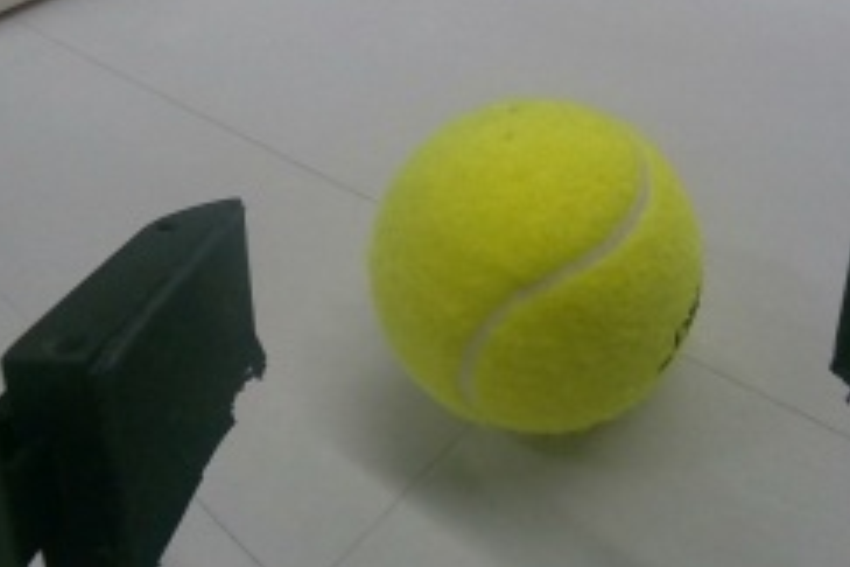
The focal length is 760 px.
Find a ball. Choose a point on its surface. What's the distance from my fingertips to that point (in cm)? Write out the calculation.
Where the fingertips would meet: at (534, 250), depth ≈ 11.2 cm
Ball: at (536, 264), depth ≈ 12.6 cm
Ahead = object depth - fingertip depth = 12.6 - 11.2 = 1.4 cm
Right of the fingertips ≈ 0.1 cm
Down from the fingertips ≈ 0.3 cm
Total distance = √(ahead² + right² + down²) = √(1.4² + 0.1² + 0.3²) = 1.4 cm
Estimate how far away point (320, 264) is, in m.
0.216
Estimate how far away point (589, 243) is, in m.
0.127
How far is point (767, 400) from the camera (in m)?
0.164
